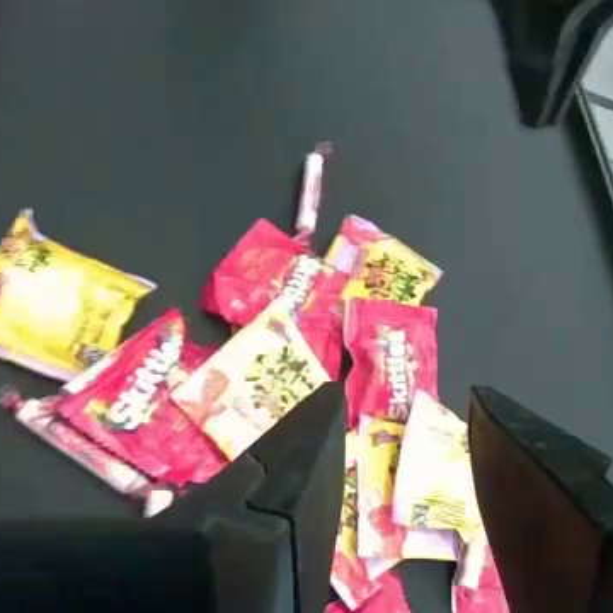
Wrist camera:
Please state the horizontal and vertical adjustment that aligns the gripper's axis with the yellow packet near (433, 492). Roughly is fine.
Right: 0.03 metres, down: 0.16 metres
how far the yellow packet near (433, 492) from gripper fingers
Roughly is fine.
About 0.23 metres
